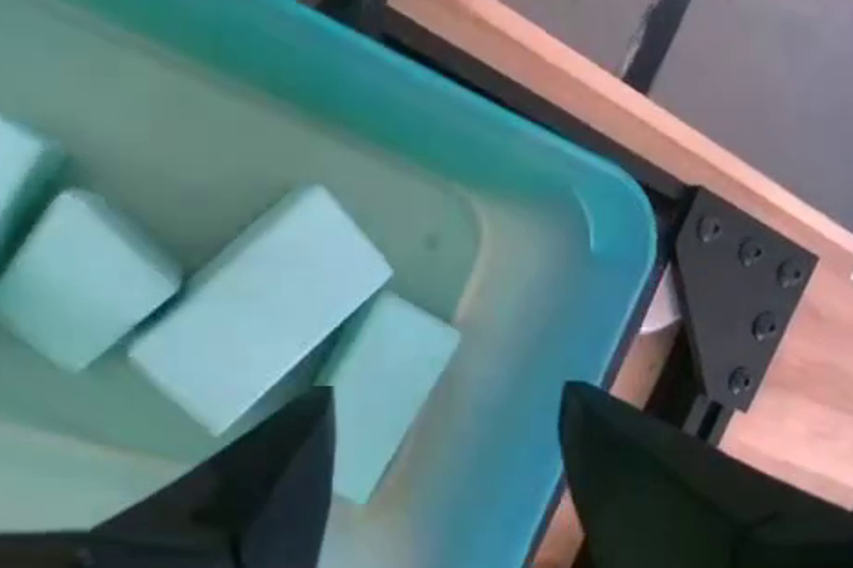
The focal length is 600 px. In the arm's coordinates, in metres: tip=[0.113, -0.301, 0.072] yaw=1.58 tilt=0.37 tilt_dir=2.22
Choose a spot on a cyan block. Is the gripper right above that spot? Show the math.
Cyan block: pixel (394, 350)
Where the gripper would land: (367, 348)
Error right in the picture: about 0.008 m
Error up in the picture: about -0.001 m
Picture right, in the arm's axes = (cos(yaw), sin(yaw)) = (cos(1.58), sin(1.58)) = (-0.009, 1.000)
Picture up, in the arm's axes = (-sin(yaw), cos(yaw)) = (-1.000, -0.009)
Move = error right * picture right + error up * picture up = 0.008 * (-0.009, 1.000) + (-0.001) * (-1.000, -0.009) = (0.001, 0.008) m
Goal = tip + move = (0.113, -0.301) + (0.001, 0.008) = (0.114, -0.293) m
Distance to move = sqrt(0.001^2 + 0.008^2) = 0.008 m
Lined up (within 0.02 m)? 0.008 < 0.02, so yes
